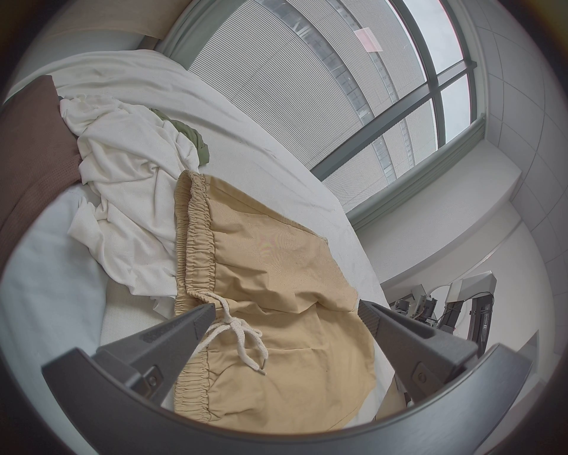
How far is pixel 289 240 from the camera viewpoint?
13.88 inches

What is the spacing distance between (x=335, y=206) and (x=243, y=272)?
1147mm

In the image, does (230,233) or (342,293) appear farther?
(342,293)

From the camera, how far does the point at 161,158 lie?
14.2 cm

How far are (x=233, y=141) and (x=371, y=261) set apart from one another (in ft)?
6.668

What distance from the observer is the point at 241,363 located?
5.02 inches

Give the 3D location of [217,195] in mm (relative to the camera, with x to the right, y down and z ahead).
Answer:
(-97, -48, 214)

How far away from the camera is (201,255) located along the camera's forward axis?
5.26 inches

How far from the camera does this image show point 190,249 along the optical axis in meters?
0.129

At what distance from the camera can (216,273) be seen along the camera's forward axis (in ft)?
0.462

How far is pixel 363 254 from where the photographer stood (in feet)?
3.384

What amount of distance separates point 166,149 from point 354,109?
144.8 cm

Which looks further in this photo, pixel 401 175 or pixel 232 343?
pixel 401 175

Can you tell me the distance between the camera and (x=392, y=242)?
1701 mm

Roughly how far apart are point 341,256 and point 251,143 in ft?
1.814

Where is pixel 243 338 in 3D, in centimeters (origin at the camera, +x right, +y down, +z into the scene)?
(-3.7, 10.0, 11.8)

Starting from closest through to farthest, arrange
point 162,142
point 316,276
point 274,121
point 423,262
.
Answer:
point 162,142 → point 316,276 → point 274,121 → point 423,262

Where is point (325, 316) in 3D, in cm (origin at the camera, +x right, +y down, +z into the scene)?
(8.7, 18.3, 28.5)

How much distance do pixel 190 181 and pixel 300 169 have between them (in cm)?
83.1

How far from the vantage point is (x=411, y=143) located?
3.992 ft

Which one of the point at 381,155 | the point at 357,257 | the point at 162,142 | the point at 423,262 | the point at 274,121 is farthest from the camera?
the point at 423,262

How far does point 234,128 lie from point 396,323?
0.631 meters

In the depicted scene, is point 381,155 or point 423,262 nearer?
point 381,155
